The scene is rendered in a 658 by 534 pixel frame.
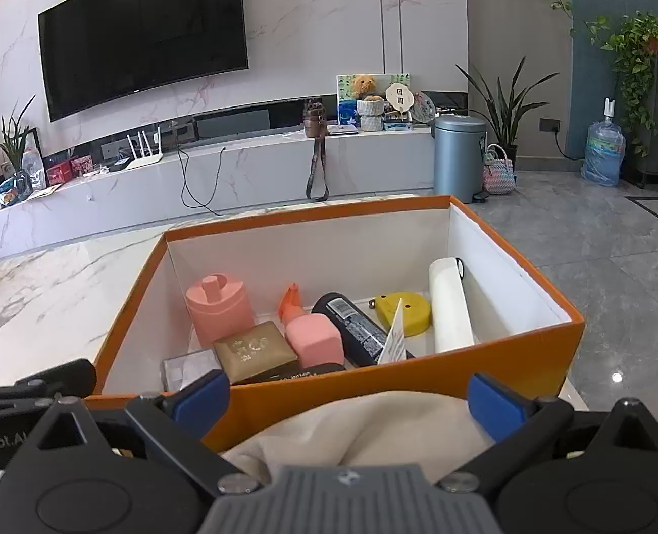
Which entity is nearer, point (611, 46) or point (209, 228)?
point (209, 228)

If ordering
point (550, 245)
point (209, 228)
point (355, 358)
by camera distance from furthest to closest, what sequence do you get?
1. point (550, 245)
2. point (209, 228)
3. point (355, 358)

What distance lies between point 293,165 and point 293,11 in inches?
32.75

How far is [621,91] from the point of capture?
1.762 m

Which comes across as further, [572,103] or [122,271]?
[572,103]

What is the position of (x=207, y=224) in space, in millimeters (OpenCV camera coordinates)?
(-116, -41, 347)

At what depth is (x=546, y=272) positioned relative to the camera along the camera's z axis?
1.158 meters

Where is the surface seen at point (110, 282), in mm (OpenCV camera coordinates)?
(-334, 20, 509)

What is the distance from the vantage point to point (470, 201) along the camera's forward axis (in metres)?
1.722

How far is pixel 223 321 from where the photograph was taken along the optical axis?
319 millimetres

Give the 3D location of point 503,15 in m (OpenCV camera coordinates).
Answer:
(0.972, -1.475, 1.658)

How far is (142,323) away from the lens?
267 millimetres

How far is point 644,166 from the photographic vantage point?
72.91 inches

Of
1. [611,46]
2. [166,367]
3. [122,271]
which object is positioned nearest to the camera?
[166,367]

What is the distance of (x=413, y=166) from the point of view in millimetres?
1842

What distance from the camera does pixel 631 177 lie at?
77.32 inches

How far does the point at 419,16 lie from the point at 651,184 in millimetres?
2027

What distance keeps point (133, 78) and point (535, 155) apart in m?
2.417

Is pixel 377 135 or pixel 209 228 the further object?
pixel 377 135

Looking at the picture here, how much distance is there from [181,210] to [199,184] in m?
0.171

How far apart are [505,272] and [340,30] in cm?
187.1

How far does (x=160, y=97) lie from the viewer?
1.751 metres

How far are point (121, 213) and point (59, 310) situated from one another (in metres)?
1.549
